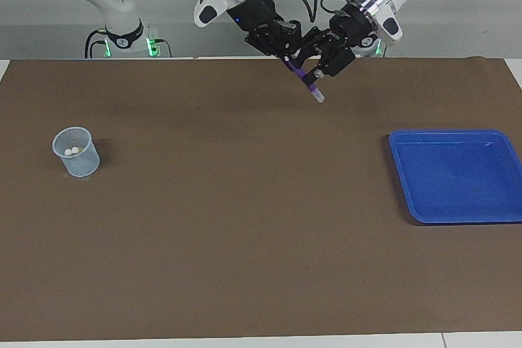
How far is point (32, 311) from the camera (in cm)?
80.5
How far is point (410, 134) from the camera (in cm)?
104.9
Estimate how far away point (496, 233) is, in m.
0.920
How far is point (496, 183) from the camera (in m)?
0.997
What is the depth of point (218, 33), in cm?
196.1
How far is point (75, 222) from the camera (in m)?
0.916
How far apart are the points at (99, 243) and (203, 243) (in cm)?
23.7
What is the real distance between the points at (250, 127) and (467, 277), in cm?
62.6
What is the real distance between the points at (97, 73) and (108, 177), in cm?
37.3
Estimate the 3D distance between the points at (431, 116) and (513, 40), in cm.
140.5
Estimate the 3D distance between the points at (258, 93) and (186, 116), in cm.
22.5
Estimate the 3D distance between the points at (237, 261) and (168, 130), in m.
0.408
